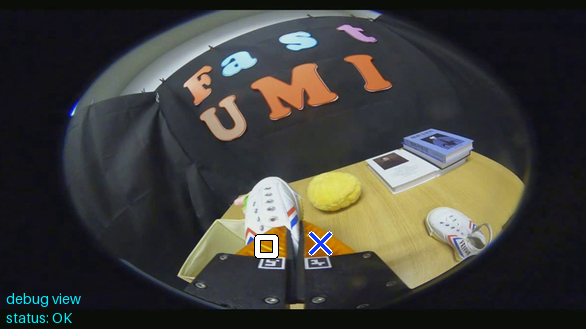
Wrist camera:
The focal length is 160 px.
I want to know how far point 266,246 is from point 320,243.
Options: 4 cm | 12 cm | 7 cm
4 cm

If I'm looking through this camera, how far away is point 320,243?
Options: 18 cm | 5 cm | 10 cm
10 cm

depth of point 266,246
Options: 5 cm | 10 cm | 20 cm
10 cm

